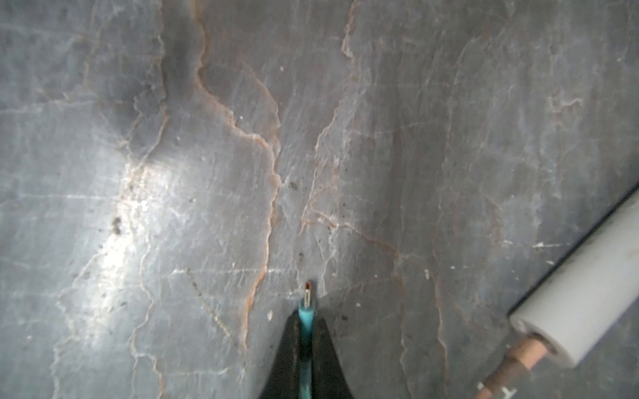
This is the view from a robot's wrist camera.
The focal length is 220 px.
Q1. If I drew a straight line from the surface at (x=167, y=110) to the surface at (x=368, y=61), how long would it be? Answer in a sentence.
A1. In the real scene, the surface at (x=167, y=110) and the surface at (x=368, y=61) are separated by 3.1 inches, point to point.

Q2. how far away is the surface at (x=123, y=234) from the surface at (x=250, y=277)
Answer in a sentence.
A2. Measured point to point, the surface at (x=250, y=277) and the surface at (x=123, y=234) are 1.8 inches apart.

Q3. Camera distance of the surface at (x=227, y=322)? Answer in a sentence.
A3. The estimated depth of the surface at (x=227, y=322) from the camera is 3.5 inches.

Q4. camera to the surface at (x=259, y=114) distance pls
Answer in a sentence.
A4. From the viewpoint of this photo, the surface at (x=259, y=114) is 3.3 inches away.

Q5. What is the distance between the camera and the surface at (x=304, y=129)? Answer in a sentence.
A5. The camera sees the surface at (x=304, y=129) at a depth of 3.5 inches.

Q6. How far is the surface at (x=123, y=234) from where the picture was taken? Answer in a sentence.
A6. Relative to the camera, the surface at (x=123, y=234) sits at a depth of 3.1 inches.

Q7. How far is the surface at (x=304, y=129) from the surface at (x=227, y=322)? Answer in a sentence.
A7. The surface at (x=227, y=322) lies at a distance from the surface at (x=304, y=129) of about 3.0 inches.

